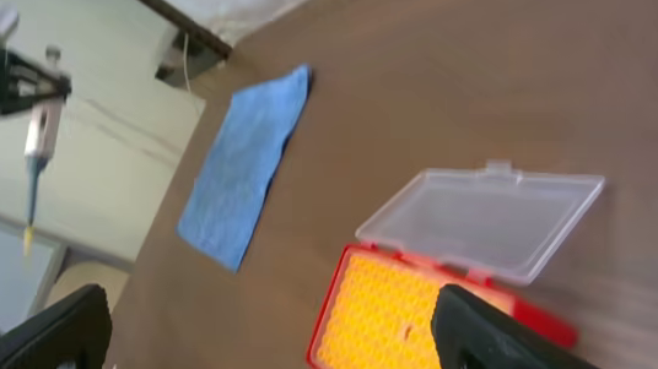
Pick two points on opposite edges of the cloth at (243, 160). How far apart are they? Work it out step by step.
Real span ~ 30.4 cm
Edge pixels: (205, 253), (277, 79)
Span in the image = sqrt((277 - 205)**2 + (253 - 79)**2) = 188 px
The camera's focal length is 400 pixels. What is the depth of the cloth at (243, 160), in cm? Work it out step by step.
Depth = focal length * real span / span in the image = 400 * 30.4 / 188 = 64.7 cm
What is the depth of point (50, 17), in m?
1.58
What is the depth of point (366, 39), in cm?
49.3
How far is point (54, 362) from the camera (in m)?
0.07
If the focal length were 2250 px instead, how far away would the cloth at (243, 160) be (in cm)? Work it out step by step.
Depth = focal length * real span / span in the image = 2250 * 30.4 / 188 = 363.8 cm
